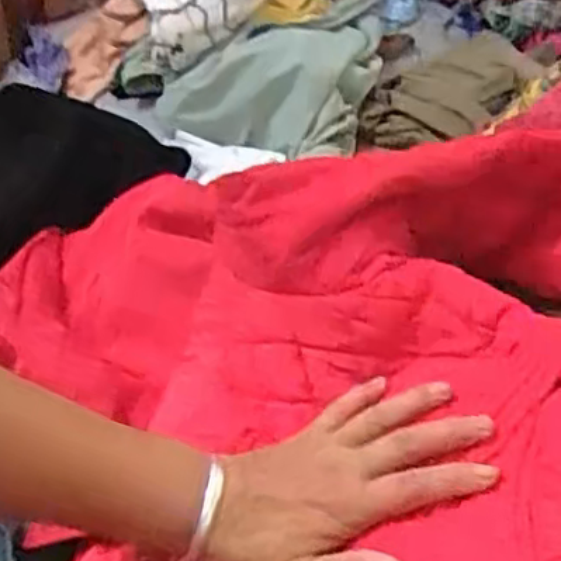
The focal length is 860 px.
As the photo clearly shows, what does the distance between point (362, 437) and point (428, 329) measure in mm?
90

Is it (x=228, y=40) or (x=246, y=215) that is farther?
(x=228, y=40)

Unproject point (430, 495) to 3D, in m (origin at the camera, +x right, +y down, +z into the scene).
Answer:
(0.081, 0.115, 0.462)

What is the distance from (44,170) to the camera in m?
0.925

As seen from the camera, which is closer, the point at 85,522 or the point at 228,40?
the point at 85,522

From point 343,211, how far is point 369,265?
0.039m

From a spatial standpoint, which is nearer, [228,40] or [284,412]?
[284,412]

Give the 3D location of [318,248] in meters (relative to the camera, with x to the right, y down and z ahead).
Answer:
(0.025, -0.021, 0.553)

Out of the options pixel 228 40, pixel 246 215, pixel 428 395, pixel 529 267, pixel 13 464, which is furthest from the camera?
pixel 228 40

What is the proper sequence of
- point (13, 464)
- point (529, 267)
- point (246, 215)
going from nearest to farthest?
point (13, 464) → point (246, 215) → point (529, 267)

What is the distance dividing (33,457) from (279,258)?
0.637ft

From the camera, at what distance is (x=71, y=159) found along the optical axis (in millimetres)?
922

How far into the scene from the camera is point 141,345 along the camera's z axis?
0.726 meters

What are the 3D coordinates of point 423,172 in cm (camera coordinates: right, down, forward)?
(9.6, -7.2, 56.7)

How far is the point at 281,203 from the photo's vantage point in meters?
0.556

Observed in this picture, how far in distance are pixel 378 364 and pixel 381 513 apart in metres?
0.114

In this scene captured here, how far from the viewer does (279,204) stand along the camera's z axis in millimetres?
556

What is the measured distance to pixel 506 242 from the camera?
64.9 cm

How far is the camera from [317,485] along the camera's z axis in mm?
472

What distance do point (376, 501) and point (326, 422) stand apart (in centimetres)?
6.5

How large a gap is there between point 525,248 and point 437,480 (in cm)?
24.2

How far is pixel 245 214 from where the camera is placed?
1.838 feet

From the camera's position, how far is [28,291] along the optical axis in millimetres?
757
